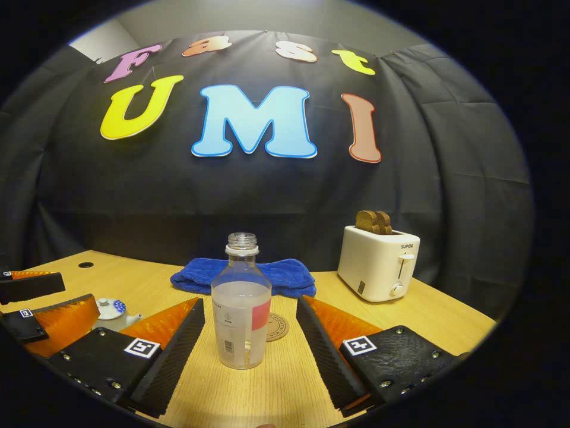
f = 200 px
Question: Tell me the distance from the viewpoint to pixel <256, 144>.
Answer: 0.473 m

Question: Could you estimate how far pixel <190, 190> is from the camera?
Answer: 0.449 m

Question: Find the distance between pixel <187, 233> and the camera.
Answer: 0.460 m

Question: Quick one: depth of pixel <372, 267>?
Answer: 0.332 m

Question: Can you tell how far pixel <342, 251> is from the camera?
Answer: 0.485 m

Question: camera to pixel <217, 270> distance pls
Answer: 0.408 m

